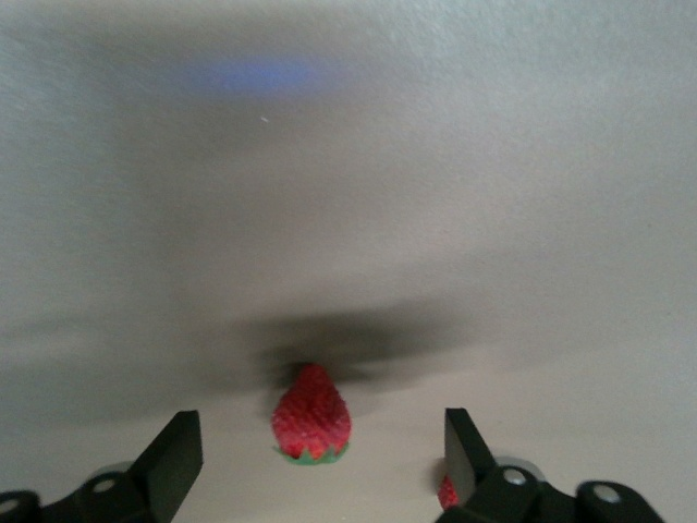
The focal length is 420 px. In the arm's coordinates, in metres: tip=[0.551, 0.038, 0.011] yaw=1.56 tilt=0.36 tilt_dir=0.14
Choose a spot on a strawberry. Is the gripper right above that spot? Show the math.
Strawberry: at (312, 416)
Spot straight below the gripper: (323, 416)
Error right in the image ≈ -0.005 m
Error up in the image ≈ 0.003 m
Image right, in the arm's axes = (cos(yaw), sin(yaw)) = (cos(1.56), sin(1.56)) = (0.011, 1.000)
Image up, in the arm's axes = (-sin(yaw), cos(yaw)) = (-1.000, 0.011)
Move = error right × image right + error up × image up = -0.005 × (0.011, 1.000) + 0.003 × (-1.000, 0.011) = (-0.003, -0.005) m
Goal = tip + move = (0.551, 0.038) + (-0.003, -0.005) = (0.548, 0.033) m
Length of the move = √((-0.003)² + (-0.005)²) = 0.006 m
Lined up (within 0.02 m)? 0.006 < 0.02, so yes
